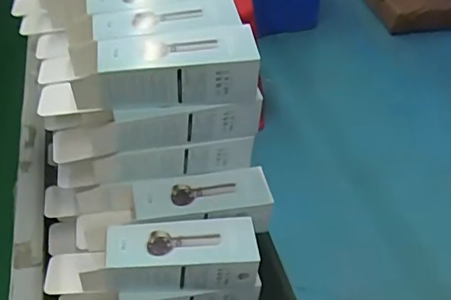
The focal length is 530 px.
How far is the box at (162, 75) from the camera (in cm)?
55.6
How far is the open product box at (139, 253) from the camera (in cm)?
58.3
